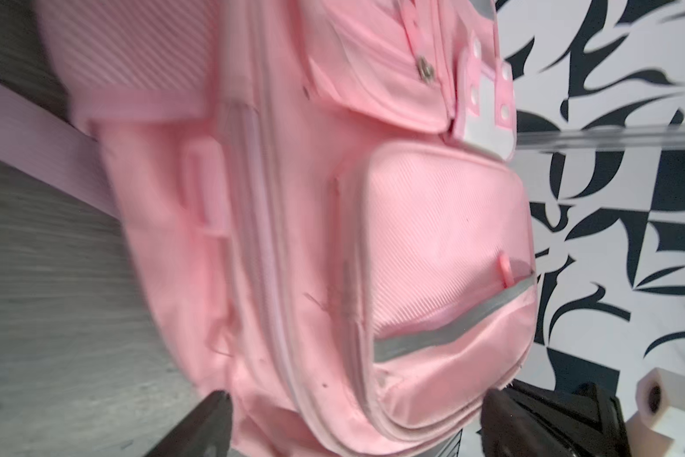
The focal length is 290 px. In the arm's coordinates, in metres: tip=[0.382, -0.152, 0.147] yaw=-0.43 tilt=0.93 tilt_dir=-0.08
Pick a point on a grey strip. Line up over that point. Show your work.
Grey strip: at (390, 348)
Spot straight below the gripper: (176, 307)
Error right in the picture ≈ 0.042 m
Error up in the picture ≈ -0.001 m
Picture right, in the arm's axes = (cos(yaw), sin(yaw)) = (cos(-0.43), sin(-0.43)) = (0.909, -0.417)
Picture up, in the arm's axes = (-sin(yaw), cos(yaw)) = (0.417, 0.909)
Move = error right · picture right + error up · picture up = 0.042 · (0.909, -0.417) + (-0.001) · (0.417, 0.909) = (0.038, -0.018) m
Target = tip + move = (0.382, -0.152) + (0.038, -0.018) = (0.420, -0.170) m
Distance to move = √(0.038² + (-0.018)²) = 0.042 m
Lined up before the move (within 0.02 m)? 0.042 ≥ 0.02, so no
